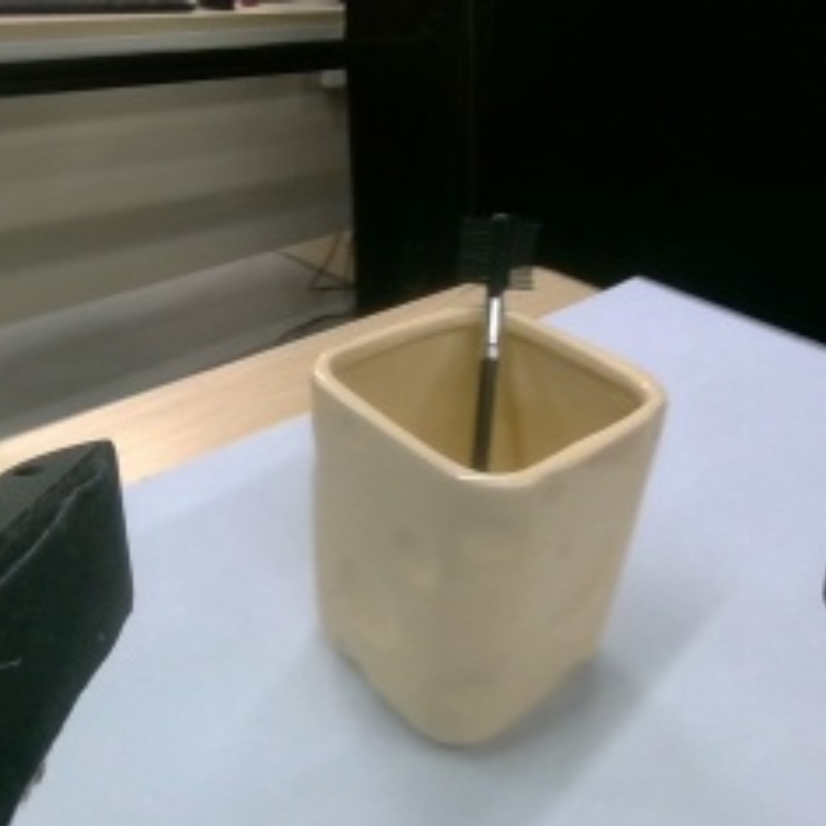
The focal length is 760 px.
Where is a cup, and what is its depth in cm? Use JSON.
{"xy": [481, 526], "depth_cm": 18.2}
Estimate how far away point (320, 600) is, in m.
0.252
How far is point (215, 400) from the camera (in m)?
0.438
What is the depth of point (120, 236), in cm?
145.7
